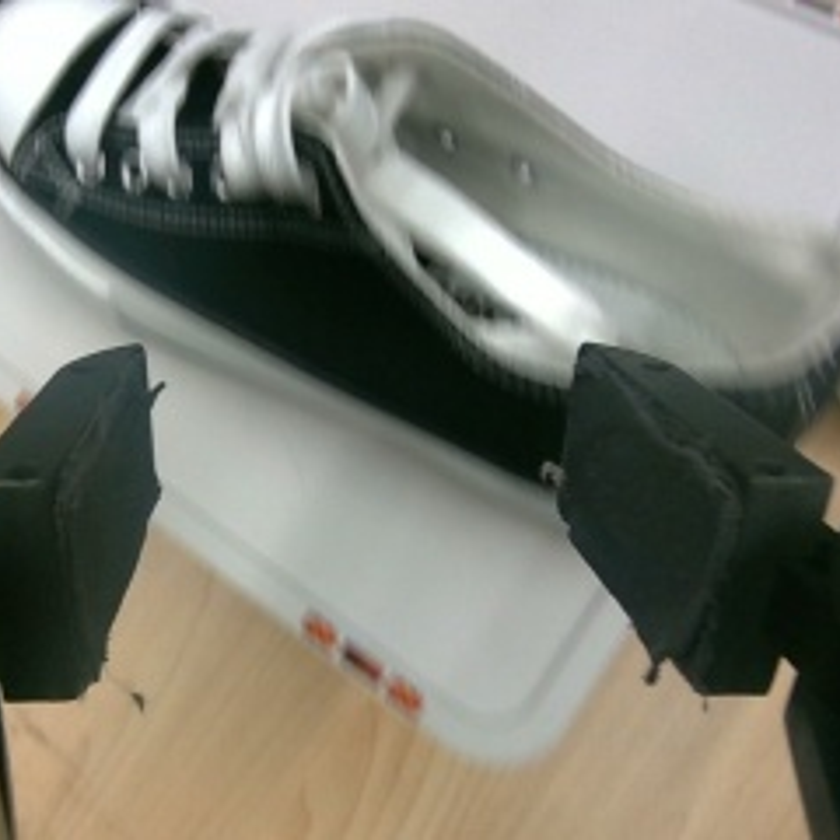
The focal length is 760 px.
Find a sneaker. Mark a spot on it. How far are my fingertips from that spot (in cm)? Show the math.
Where the fingertips would meet: at (379, 433), depth ≈ 11.2 cm
Sneaker: at (323, 183), depth ≈ 17.1 cm
Ahead = object depth − fingertip depth = 17.1 − 11.2 = 5.9 cm
Right of the fingertips ≈ -0.7 cm
Down from the fingertips ≈ -5.5 cm
Straight-line distance = √(ahead² + right² + down²) = √(5.9² + (-0.7)² + (-5.5)²) = 8.1 cm
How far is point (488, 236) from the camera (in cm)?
17.2
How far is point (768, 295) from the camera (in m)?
0.17
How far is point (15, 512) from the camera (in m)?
0.07
